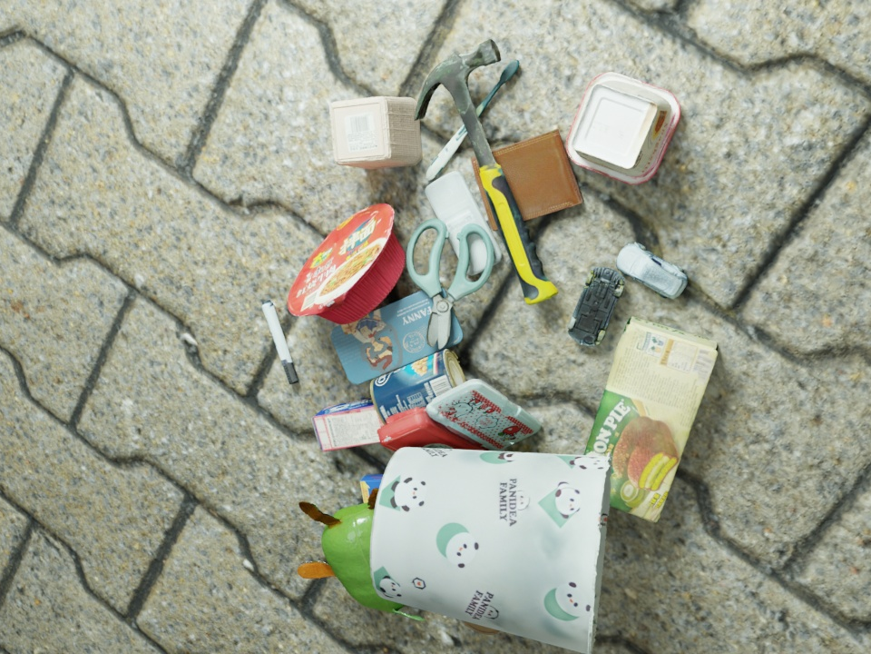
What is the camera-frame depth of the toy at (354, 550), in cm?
118.2
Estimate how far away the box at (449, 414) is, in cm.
108.0
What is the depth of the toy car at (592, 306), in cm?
106.2
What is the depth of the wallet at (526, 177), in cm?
106.4
